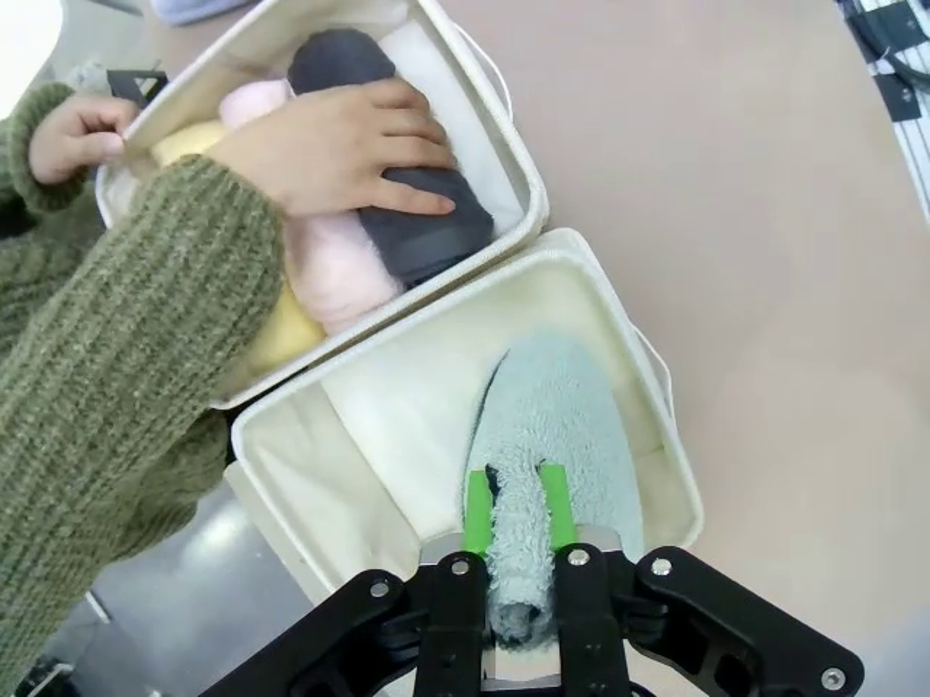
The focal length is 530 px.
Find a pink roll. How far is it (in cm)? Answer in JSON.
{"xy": [340, 279], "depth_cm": 37.0}
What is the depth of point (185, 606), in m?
1.966
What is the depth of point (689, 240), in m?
0.393
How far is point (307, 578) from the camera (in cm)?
172.8
